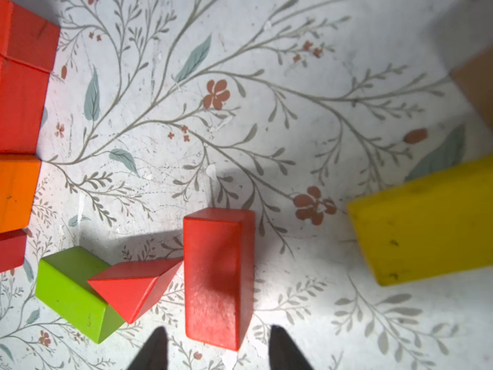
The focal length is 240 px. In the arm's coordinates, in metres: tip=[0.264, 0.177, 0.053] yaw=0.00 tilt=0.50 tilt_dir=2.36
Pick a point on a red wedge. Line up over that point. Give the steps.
Red wedge: pixel (132, 288)
Where the gripper would land: (236, 319)
Gap right in the picture: about -0.061 m
Gap up in the picture: about 0.003 m
Picture right, in the arm's axes = (cos(yaw), sin(yaw)) = (cos(0.00), sin(0.00)) = (1.000, 0.000)
Picture up, in the arm's axes = (-sin(yaw), cos(yaw)) = (0.000, 1.000)
Move = gap right * picture right + gap up * picture up = -0.061 * (1.000, 0.000) + 0.003 * (0.000, 1.000) = (-0.061, 0.003) m
New position = tip + move = (0.264, 0.177) + (-0.061, 0.003) = (0.203, 0.180) m
Length of the move = sqrt((-0.061)^2 + 0.003^2) = 0.061 m
Lined up before the move (within 0.02 m)? 0.061 >= 0.02, so no
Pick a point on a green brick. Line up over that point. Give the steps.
Green brick: pixel (71, 291)
Where the gripper would land: (236, 319)
Gap right in the picture: about -0.109 m
Gap up in the picture: about -0.007 m, after correcting for the viewing angle (in raw pixels, the point is above the landing spot)
Picture right, in the arm's axes = (cos(yaw), sin(yaw)) = (cos(0.00), sin(0.00)) = (1.000, 0.000)
Picture up, in the arm's axes = (-sin(yaw), cos(yaw)) = (0.000, 1.000)
Move = gap right * picture right + gap up * picture up = -0.109 * (1.000, 0.000) + (-0.007) * (0.000, 1.000) = (-0.109, -0.007) m
New position = tip + move = (0.264, 0.177) + (-0.109, -0.007) = (0.155, 0.170) m
Length of the move = sqrt((-0.109)^2 + (-0.007)^2) = 0.109 m
Lined up before the move (within 0.02 m)? 0.109 >= 0.02, so no
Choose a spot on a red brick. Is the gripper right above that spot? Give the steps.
Red brick: pixel (216, 277)
Where the gripper would land: (236, 319)
Gap right in the picture: about -0.009 m
Gap up in the picture: about 0.018 m
Picture right, in the arm's axes = (cos(yaw), sin(yaw)) = (cos(0.00), sin(0.00)) = (1.000, 0.000)
Picture up, in the arm's axes = (-sin(yaw), cos(yaw)) = (0.000, 1.000)
Move = gap right * picture right + gap up * picture up = -0.009 * (1.000, 0.000) + 0.018 * (0.000, 1.000) = (-0.009, 0.018) m
New position = tip + move = (0.264, 0.177) + (-0.009, 0.018) = (0.255, 0.195) m
Length of the move = sqrt((-0.009)^2 + 0.018^2) = 0.02012 m
Lined up (within 0.02 m)? 0.02012 >= 0.02, so no
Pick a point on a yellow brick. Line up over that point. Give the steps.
Yellow brick: pixel (456, 211)
Where the gripper would land: (236, 319)
Gap right in the picture: about 0.077 m
Gap up in the picture: about 0.051 m
Picture right, in the arm's axes = (cos(yaw), sin(yaw)) = (cos(0.00), sin(0.00)) = (1.000, 0.000)
Picture up, in the arm's axes = (-sin(yaw), cos(yaw)) = (0.000, 1.000)
Move = gap right * picture right + gap up * picture up = 0.077 * (1.000, 0.000) + 0.051 * (0.000, 1.000) = (0.077, 0.051) m
New position = tip + move = (0.264, 0.177) + (0.077, 0.051) = (0.341, 0.228) m
Length of the move = sqrt(0.077^2 + 0.051^2) = 0.092 m
Lined up before the move (within 0.02 m)? 0.092 >= 0.02, so no
